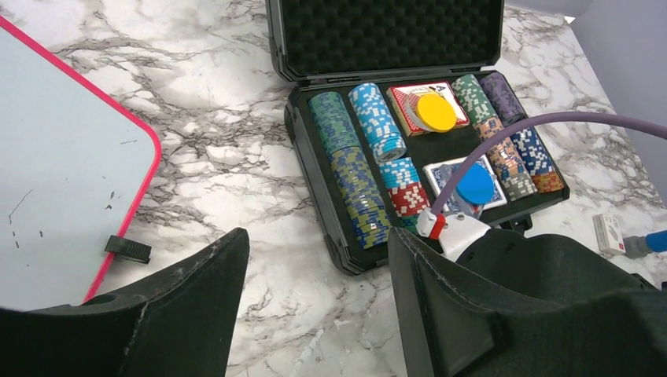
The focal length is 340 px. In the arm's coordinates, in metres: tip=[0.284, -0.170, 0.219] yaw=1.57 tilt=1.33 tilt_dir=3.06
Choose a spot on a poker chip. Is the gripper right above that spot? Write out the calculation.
Poker chip: at (383, 137)
Where the gripper would land: (260, 300)
Error right in the image ≈ 0.105 m
Error up in the image ≈ 0.162 m
Image right, in the arm's axes = (cos(yaw), sin(yaw)) = (cos(1.57), sin(1.57)) = (0.001, 1.000)
Image up, in the arm's axes = (-sin(yaw), cos(yaw)) = (-1.000, 0.001)
Move = error right × image right + error up × image up = 0.105 × (0.001, 1.000) + 0.162 × (-1.000, 0.001) = (-0.162, 0.105) m
Target = tip + move = (0.284, -0.170) + (-0.162, 0.105) = (0.122, -0.065) m
Distance to move = √((-0.162)² + 0.105²) = 0.193 m
Lined up (within 0.02 m)? 0.193 ≥ 0.02, so no
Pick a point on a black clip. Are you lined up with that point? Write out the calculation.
Black clip: at (133, 250)
Where the gripper would land: (260, 300)
Error right in the image ≈ -0.109 m
Error up in the image ≈ 0.028 m
Image right, in the arm's axes = (cos(yaw), sin(yaw)) = (cos(1.57), sin(1.57)) = (0.001, 1.000)
Image up, in the arm's axes = (-sin(yaw), cos(yaw)) = (-1.000, 0.001)
Move = error right × image right + error up × image up = -0.109 × (0.001, 1.000) + 0.028 × (-1.000, 0.001) = (-0.028, -0.109) m
Target = tip + move = (0.284, -0.170) + (-0.028, -0.109) = (0.256, -0.279) m
Distance to move = √((-0.028)² + (-0.109)²) = 0.113 m
Lined up (within 0.02 m)? 0.113 ≥ 0.02, so no
